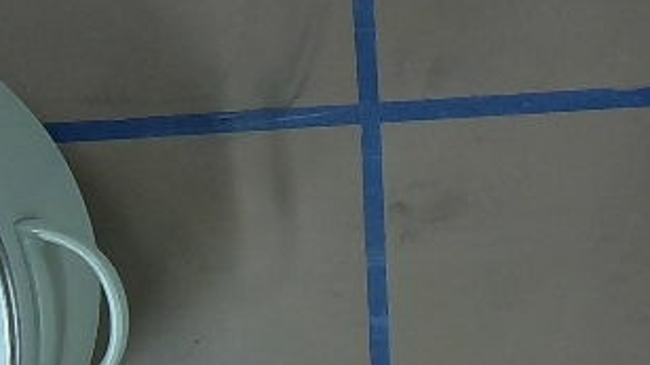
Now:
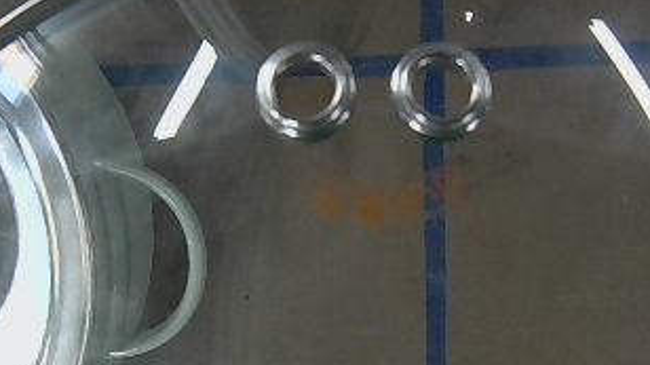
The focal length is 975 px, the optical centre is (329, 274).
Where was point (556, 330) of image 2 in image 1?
out of view
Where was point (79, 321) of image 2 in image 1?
out of view
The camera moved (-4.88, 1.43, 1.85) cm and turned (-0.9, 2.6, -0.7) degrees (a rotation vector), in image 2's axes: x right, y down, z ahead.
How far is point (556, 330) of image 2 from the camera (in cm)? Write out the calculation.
In image 1: out of view, so can't triangulate
Estimated depth ~ 46.9 cm
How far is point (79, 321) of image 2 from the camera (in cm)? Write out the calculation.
In image 1: out of view, so can't triangulate
Estimated depth ~ 33.1 cm
